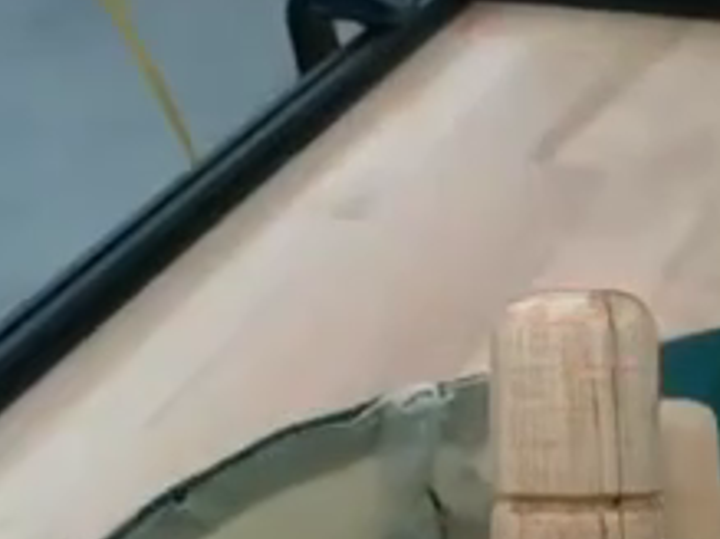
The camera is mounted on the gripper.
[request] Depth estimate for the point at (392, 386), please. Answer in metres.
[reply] 0.384m or so.
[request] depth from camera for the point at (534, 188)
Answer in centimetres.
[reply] I'd say 47.0cm.
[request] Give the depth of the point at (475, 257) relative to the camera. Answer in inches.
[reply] It's about 17.2in away.
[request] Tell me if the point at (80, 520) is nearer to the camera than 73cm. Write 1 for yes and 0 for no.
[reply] 1
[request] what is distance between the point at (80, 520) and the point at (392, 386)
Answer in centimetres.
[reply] approx 11.7cm
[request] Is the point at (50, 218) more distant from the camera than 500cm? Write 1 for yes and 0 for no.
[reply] 0
